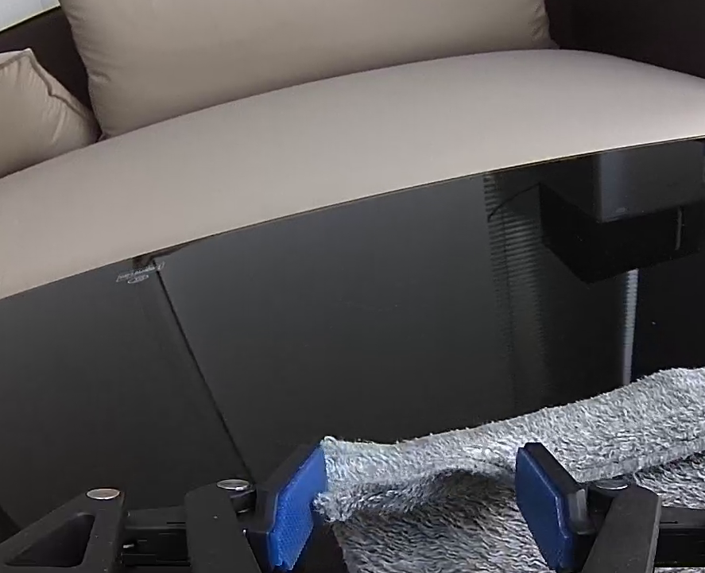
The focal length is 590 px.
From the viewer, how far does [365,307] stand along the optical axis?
297 millimetres

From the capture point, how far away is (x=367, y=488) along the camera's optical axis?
18.3 centimetres

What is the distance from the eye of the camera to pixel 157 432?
24.9 centimetres

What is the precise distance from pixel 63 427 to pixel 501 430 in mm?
209

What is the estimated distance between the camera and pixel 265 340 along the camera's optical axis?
29.2 centimetres

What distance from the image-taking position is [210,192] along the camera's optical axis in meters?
0.586

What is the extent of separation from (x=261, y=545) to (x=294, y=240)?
0.967ft

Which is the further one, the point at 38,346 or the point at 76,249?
the point at 76,249

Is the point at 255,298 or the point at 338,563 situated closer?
the point at 338,563

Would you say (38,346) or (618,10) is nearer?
(38,346)

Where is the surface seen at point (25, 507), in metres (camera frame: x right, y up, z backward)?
(-0.149, -0.095, -0.224)

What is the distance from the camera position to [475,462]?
18.3cm

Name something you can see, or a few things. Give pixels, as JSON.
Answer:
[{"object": "black glass table", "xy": [371, 334]}]

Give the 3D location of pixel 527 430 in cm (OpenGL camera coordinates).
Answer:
(6.1, -5.0, -19.7)

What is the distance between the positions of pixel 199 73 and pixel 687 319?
956 millimetres

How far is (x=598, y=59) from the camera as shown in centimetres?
86.9

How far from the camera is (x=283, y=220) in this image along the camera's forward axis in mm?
409

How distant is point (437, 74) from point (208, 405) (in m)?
0.751
